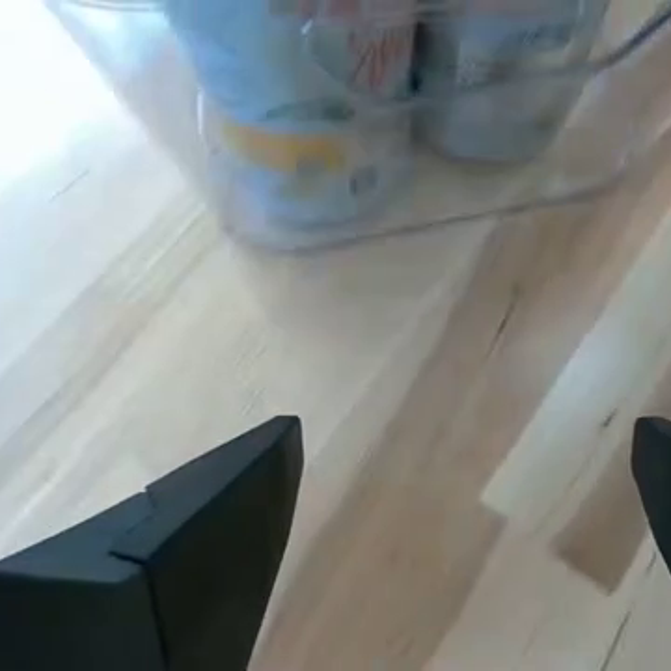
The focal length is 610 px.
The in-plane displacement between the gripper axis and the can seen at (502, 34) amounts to 0.4 in to the right and 3.0 in up.
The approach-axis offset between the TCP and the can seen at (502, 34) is 3.0 in.
